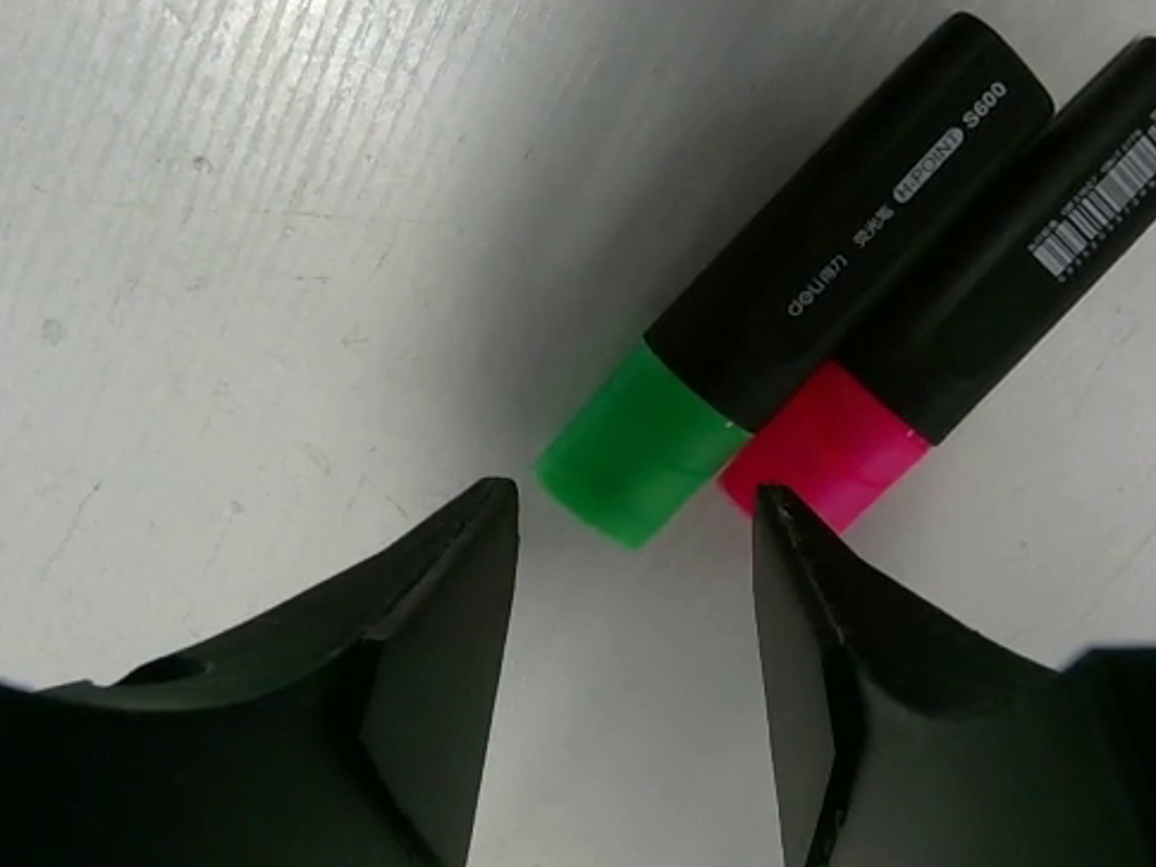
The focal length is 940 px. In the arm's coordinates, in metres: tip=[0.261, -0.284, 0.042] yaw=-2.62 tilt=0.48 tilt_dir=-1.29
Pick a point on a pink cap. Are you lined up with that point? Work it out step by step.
Pink cap: pixel (834, 443)
Where the gripper would land: (625, 462)
Gap right in the image ≈ 0.038 m
Gap up in the image ≈ 0.001 m
Image right, in the arm's axes = (cos(yaw), sin(yaw)) = (cos(-2.62), sin(-2.62)) = (-0.867, -0.498)
Image up, in the arm's axes = (-sin(yaw), cos(yaw)) = (0.498, -0.867)
Move = gap right · image right + gap up · image up = 0.038 · (-0.867, -0.498) + 0.001 · (0.498, -0.867) = (-0.032, -0.020) m
Goal = tip + move = (0.261, -0.284) + (-0.032, -0.020) = (0.229, -0.304) m
Length of the move = √((-0.032)² + (-0.020)²) = 0.038 m
Lined up (within 0.02 m)? 0.038 ≥ 0.02, so no
